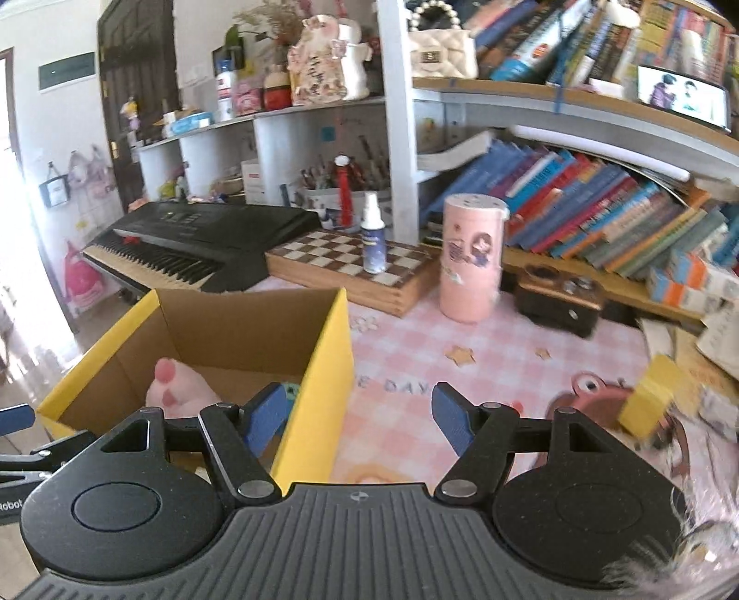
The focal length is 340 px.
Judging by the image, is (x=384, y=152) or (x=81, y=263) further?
(x=81, y=263)

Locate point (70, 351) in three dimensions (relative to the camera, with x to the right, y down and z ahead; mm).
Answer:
(-1950, 306, 1743)

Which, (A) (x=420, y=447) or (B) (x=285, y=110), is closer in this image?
(A) (x=420, y=447)

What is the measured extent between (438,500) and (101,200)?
2.704 m

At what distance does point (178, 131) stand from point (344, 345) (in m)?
1.054

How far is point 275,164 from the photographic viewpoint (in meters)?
0.821

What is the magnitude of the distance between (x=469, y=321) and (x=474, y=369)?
93 mm

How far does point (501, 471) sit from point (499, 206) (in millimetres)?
396

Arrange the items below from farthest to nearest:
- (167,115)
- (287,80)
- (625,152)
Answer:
(167,115), (287,80), (625,152)

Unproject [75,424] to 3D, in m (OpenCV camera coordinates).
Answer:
(-0.264, 0.112, 0.231)

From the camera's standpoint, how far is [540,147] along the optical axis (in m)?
0.465

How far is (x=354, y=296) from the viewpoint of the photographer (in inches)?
20.45

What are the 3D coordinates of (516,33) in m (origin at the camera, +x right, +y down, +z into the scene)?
(0.247, -0.421, 0.364)

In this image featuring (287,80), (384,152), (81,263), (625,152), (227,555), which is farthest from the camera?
(81,263)

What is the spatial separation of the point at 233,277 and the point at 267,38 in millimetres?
821

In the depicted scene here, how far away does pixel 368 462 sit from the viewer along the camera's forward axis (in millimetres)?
292

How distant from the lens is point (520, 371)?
37.2 cm

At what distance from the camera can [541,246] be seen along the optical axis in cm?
53.9

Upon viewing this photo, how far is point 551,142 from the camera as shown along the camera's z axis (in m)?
0.425

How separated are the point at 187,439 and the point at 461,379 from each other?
0.340 meters

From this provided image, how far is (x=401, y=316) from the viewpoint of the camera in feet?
1.595

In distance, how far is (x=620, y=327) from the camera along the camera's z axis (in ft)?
1.366

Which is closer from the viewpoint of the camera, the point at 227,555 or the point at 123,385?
the point at 227,555
